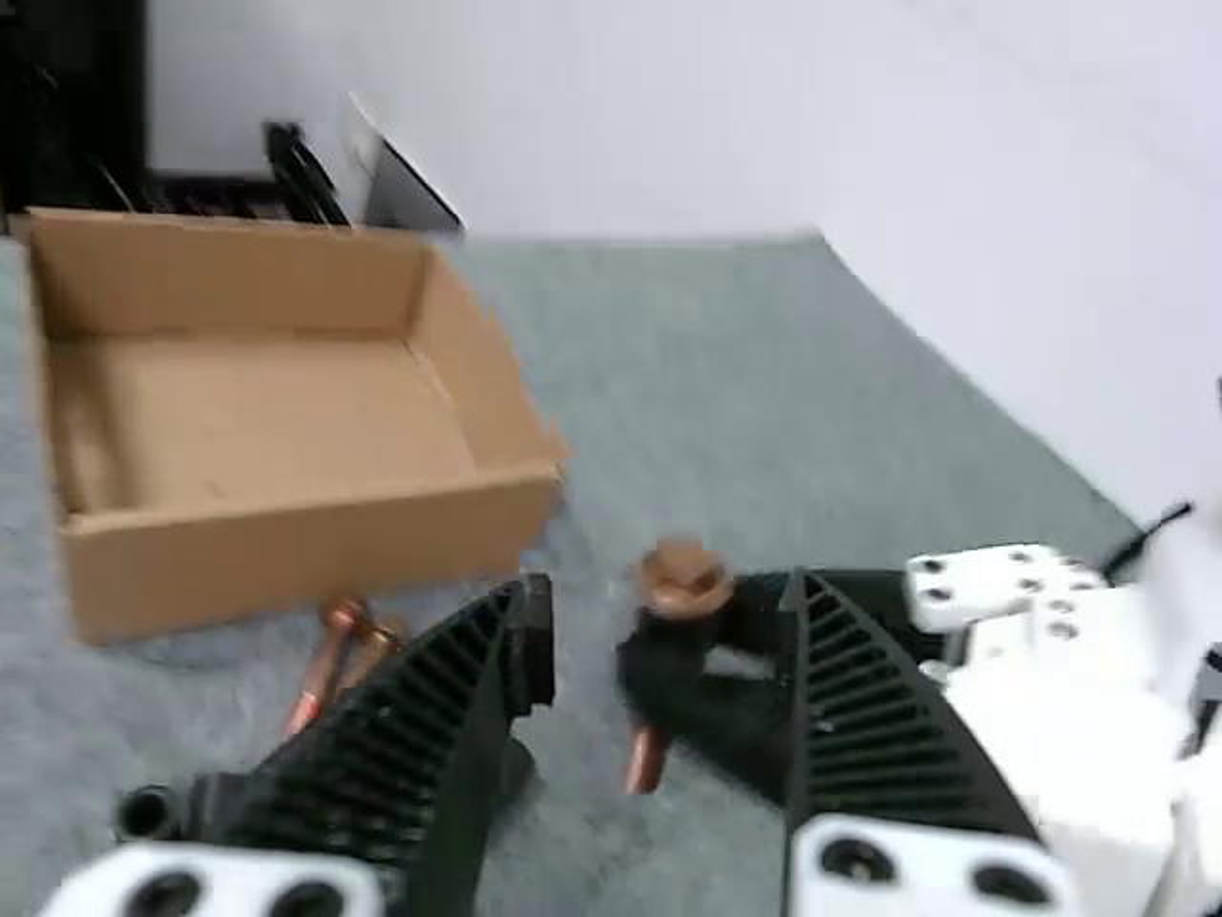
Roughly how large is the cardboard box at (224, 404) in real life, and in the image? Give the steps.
Actual span ≈ 22.1 cm
Endpoints: (46, 429), (515, 364)
Apparent span = sqrt((515 - 46)^2 + (429 - 364)^2) = 473 px
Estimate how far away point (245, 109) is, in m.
1.500
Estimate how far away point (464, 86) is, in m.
1.136
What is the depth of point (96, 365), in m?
0.443
